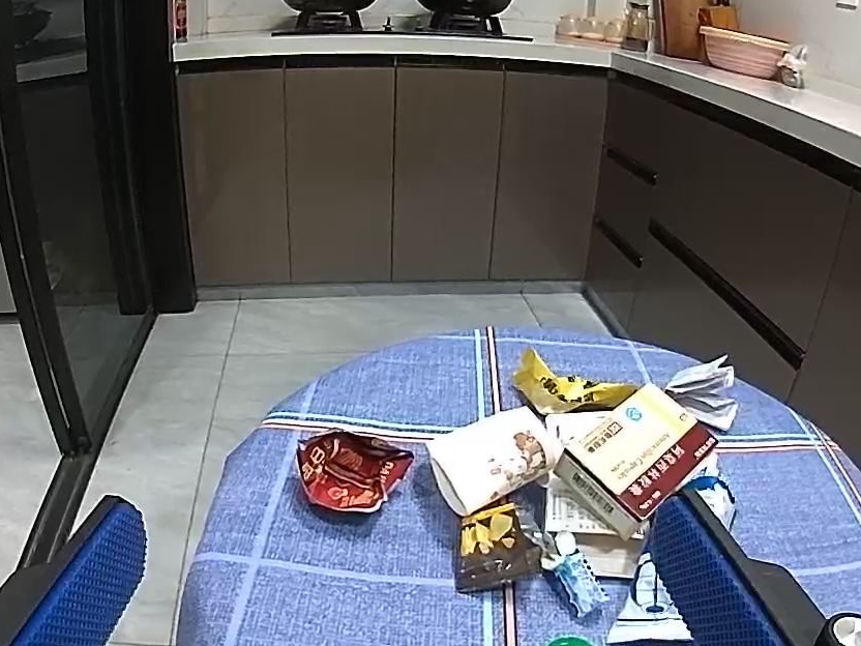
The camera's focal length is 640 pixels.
* **the red wrapper at <348, 472> width (mm):** 74
* **the red wrapper at <348, 472> z-depth (mm):** 469
* **the yellow wrapper at <555, 392> to the box at <624, 467> dist (mm):** 147
* **the yellow wrapper at <555, 392> distance to camera (mm):** 546
